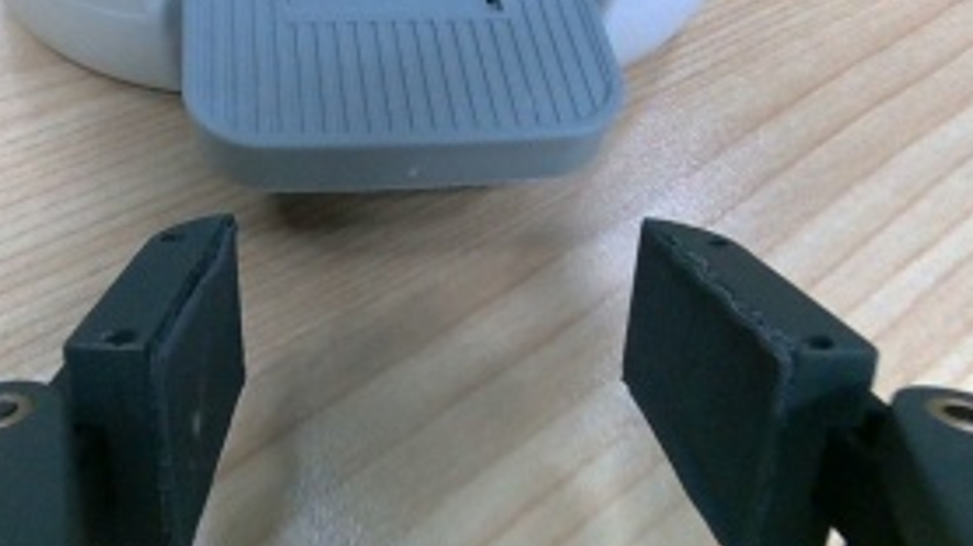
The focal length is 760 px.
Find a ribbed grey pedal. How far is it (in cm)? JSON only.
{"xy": [386, 71], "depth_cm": 11.4}
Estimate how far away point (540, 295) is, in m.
0.132
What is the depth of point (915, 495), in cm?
6.2
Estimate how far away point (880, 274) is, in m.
0.140
